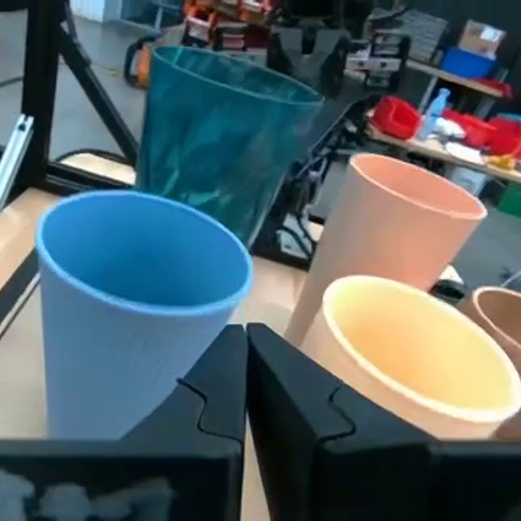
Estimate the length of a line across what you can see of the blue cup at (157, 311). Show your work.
True size: about 6.7 cm
Opposite edges: (42, 319), (234, 307)
Size in the image = sqrt((234 - 42)^2 + (319 - 307)^2) = 192 px
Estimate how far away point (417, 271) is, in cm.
24.4
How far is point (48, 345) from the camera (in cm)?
17.3
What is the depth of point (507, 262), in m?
3.23
